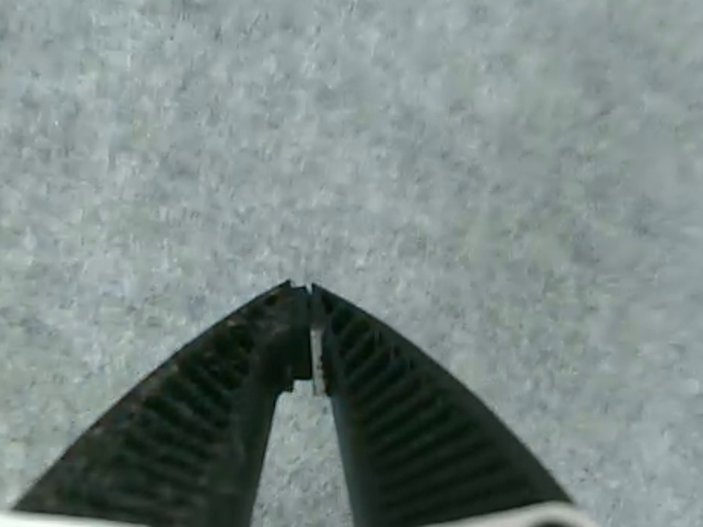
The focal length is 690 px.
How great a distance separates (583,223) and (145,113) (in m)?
0.173

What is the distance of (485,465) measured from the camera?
9.1cm

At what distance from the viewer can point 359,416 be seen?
103 mm

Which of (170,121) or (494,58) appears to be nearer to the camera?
(170,121)

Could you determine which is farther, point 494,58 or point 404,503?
point 494,58

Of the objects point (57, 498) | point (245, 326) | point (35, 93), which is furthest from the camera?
point (35, 93)

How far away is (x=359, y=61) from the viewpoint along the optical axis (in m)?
0.248

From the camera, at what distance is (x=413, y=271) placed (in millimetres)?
260

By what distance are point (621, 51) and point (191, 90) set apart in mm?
172

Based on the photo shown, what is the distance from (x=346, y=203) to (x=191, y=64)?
7.2 cm

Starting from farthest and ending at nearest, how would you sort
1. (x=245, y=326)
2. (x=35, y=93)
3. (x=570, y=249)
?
1. (x=570, y=249)
2. (x=35, y=93)
3. (x=245, y=326)

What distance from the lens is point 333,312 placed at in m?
0.128

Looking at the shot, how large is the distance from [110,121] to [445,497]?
0.180 metres

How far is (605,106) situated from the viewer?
0.280 meters

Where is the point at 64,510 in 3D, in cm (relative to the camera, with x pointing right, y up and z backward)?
(-3.4, -2.9, -8.2)

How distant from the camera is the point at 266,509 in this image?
9.74 inches

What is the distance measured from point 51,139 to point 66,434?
96 mm

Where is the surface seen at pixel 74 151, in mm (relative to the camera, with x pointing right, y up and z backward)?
(-90, 36, -221)

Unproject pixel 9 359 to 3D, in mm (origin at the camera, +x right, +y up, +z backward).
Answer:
(-109, -31, -220)

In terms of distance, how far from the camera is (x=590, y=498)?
28.8cm

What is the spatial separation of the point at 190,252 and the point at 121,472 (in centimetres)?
15.1

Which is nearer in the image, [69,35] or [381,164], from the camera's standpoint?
[69,35]

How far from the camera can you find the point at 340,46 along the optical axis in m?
0.245
